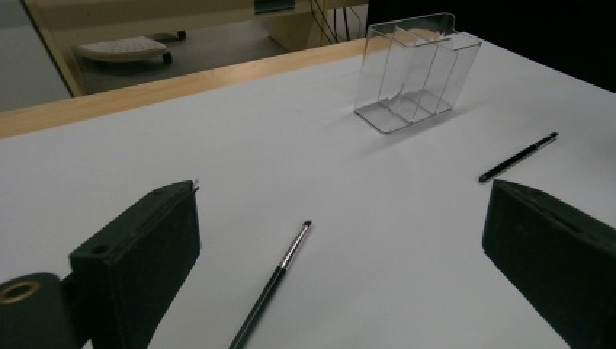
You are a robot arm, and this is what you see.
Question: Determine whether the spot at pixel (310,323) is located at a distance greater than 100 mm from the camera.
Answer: Yes.

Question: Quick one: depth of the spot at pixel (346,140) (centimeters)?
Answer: 34.5 cm.

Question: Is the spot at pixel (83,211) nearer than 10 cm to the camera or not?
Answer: No.

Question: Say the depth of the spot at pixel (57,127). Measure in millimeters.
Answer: 332 mm.

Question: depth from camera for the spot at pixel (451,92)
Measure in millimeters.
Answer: 381 mm.

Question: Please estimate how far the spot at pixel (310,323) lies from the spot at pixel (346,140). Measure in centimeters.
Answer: 19.9 cm.

